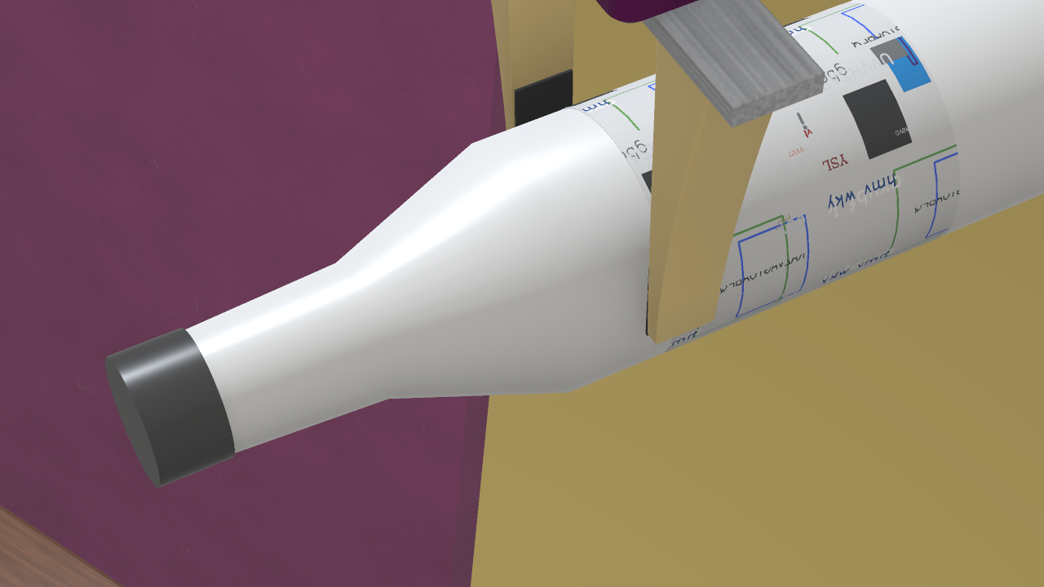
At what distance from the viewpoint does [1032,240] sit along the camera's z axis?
188.8 cm

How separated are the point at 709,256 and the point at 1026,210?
1481mm

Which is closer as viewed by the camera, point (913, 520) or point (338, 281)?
point (338, 281)

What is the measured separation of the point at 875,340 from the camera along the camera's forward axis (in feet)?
5.94

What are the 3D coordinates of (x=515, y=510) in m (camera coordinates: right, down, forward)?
(-0.005, 0.160, 1.684)

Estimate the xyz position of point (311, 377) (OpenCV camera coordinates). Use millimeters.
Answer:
(-45, 18, 483)

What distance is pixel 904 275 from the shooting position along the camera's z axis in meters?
1.85

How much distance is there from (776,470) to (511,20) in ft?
4.10

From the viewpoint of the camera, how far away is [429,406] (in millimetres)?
1059

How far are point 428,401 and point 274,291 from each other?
1.852 ft

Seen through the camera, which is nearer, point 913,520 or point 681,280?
point 681,280

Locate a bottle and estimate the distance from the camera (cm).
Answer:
(573, 237), 48.7 cm

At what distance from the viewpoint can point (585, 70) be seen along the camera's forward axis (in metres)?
1.98

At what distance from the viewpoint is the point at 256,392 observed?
480mm

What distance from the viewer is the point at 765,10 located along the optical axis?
42.8 cm

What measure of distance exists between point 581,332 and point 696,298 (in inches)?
1.02

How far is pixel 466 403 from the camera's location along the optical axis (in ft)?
3.41
